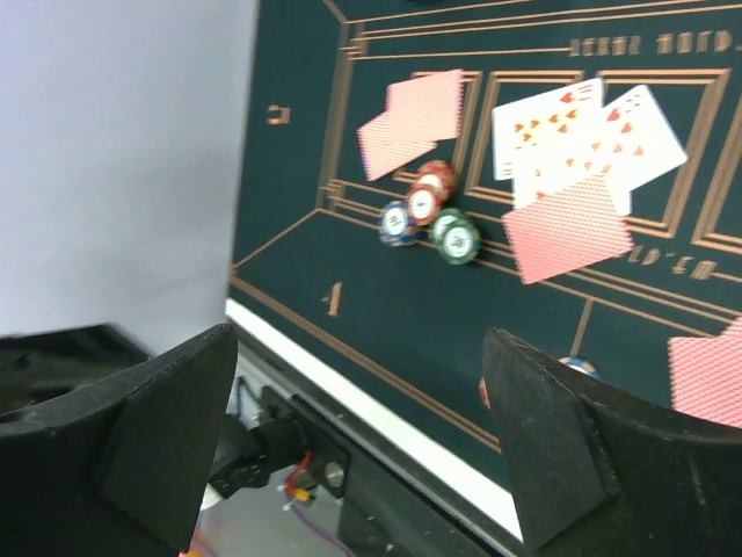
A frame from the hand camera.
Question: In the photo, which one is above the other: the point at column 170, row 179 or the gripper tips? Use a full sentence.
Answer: In the photo, the point at column 170, row 179 is above the gripper tips.

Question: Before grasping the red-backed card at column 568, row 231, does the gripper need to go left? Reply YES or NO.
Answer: NO

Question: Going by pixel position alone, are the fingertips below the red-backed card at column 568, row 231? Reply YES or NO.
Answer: YES.

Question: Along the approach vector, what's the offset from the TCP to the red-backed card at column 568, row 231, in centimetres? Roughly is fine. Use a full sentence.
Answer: Moving straight along its axis, the tool tip reaches the level of the red-backed card at column 568, row 231 after 17 centimetres.

